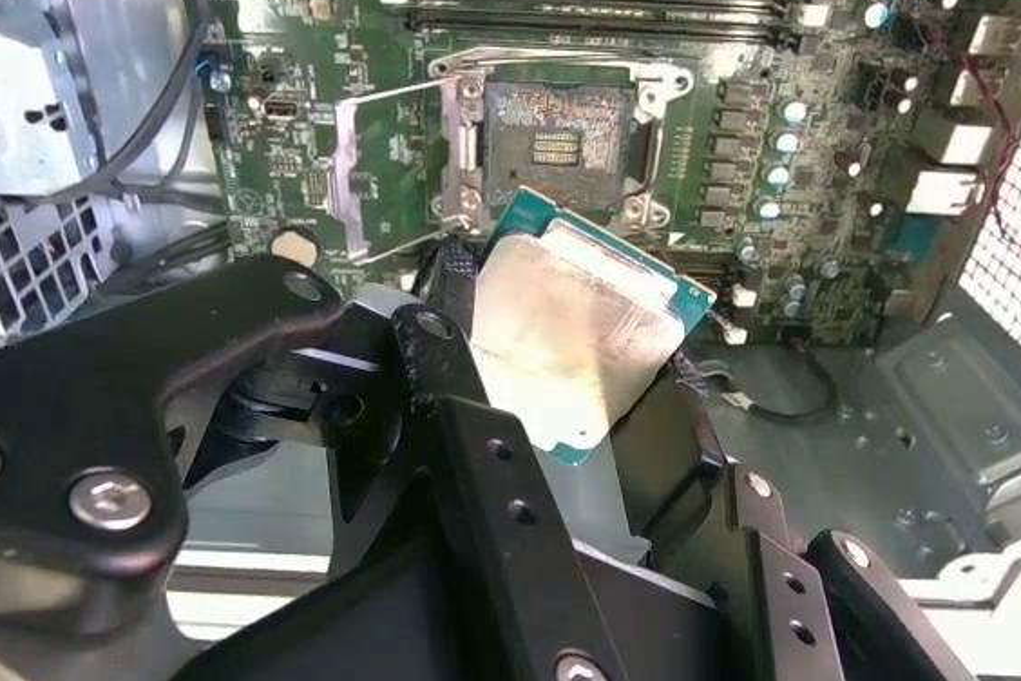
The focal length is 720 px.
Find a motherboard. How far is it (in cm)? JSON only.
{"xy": [764, 115], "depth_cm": 28.4}
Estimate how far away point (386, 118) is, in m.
0.290
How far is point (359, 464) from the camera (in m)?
0.108
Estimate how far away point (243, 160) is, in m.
0.301
